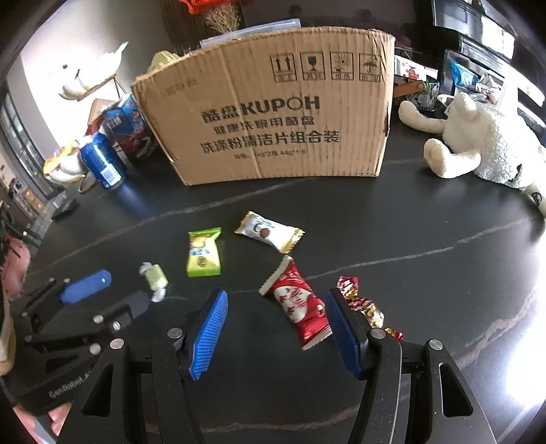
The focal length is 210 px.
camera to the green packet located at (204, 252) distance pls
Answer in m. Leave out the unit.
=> 0.176
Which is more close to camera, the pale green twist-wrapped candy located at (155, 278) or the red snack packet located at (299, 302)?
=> red snack packet
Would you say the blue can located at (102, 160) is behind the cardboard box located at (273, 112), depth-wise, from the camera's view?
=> Yes
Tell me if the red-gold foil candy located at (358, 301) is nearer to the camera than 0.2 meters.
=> Yes
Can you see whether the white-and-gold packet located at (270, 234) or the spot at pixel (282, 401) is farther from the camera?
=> white-and-gold packet located at (270, 234)
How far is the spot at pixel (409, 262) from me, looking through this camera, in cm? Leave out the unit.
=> 14.6
